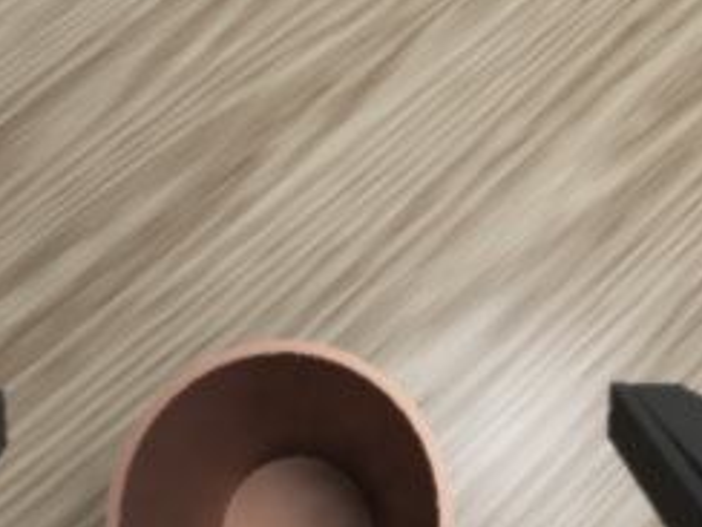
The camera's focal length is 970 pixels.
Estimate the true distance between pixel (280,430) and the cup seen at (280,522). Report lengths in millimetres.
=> 43 millimetres
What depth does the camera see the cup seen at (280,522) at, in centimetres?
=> 33.5 centimetres
